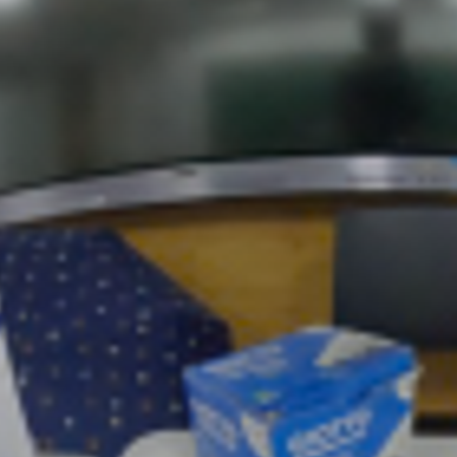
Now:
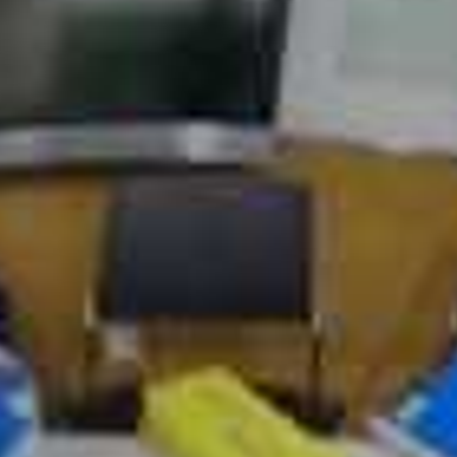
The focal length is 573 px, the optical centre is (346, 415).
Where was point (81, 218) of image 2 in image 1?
[297, 252]
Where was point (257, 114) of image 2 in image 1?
out of view
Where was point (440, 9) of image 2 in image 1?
out of view
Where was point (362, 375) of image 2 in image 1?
out of view
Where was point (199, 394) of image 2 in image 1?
out of view
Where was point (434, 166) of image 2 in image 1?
out of view
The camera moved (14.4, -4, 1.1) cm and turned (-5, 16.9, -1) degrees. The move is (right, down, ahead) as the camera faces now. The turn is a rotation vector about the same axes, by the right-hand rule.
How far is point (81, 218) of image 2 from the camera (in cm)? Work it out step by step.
Same point in image 1: (297, 252)
Lens distortion: too large to triangulate
Estimated depth: about 120.8 cm
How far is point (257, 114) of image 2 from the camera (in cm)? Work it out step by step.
Same point in image 1: out of view, so can't triangulate
Estimated depth: about 108.1 cm
